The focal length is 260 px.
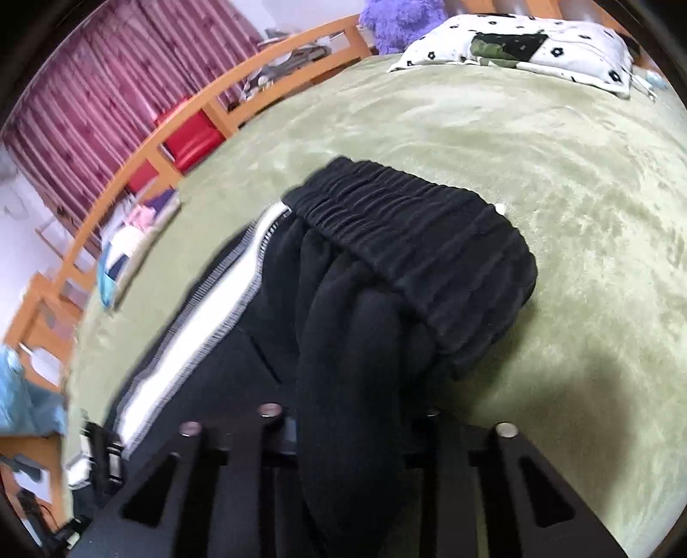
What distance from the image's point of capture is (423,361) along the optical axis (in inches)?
3.18

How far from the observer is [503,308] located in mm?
83

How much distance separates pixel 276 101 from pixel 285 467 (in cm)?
111.4

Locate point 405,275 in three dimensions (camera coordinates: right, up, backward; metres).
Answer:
(0.018, 0.006, -0.084)

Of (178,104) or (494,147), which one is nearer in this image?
(494,147)

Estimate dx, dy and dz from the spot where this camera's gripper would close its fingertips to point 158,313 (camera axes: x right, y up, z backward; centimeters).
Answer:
(-26.0, 0.8, -16.4)

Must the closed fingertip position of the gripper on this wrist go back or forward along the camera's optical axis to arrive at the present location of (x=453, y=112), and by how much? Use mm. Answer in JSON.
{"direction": "forward", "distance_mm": 113}

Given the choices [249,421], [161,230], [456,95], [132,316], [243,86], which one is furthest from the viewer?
[243,86]

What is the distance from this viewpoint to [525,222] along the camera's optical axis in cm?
12.6

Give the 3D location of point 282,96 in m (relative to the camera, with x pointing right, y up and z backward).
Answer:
(-0.258, 0.762, -0.799)

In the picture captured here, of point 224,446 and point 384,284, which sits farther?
point 384,284

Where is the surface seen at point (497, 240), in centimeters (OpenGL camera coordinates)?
(5.9, 2.1, -9.1)

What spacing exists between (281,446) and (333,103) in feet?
2.162

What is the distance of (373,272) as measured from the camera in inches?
3.52

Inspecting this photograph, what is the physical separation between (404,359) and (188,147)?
223.6 cm

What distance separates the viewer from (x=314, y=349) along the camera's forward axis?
8.2 cm

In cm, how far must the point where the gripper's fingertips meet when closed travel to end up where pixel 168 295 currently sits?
30.8

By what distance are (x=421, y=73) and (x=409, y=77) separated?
37 millimetres

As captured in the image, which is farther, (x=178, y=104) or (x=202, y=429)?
(x=178, y=104)

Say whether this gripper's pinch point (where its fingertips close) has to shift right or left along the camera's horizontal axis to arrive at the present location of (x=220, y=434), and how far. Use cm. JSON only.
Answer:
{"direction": "left", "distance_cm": 4.1}

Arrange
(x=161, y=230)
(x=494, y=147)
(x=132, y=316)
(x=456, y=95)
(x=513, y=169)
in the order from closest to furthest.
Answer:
(x=513, y=169)
(x=494, y=147)
(x=456, y=95)
(x=132, y=316)
(x=161, y=230)

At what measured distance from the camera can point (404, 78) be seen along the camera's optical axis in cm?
44.4

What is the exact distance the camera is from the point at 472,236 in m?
0.091

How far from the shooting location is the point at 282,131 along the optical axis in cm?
52.2

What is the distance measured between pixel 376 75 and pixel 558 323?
810mm

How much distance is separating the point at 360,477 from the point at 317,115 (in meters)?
0.610

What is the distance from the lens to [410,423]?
76mm
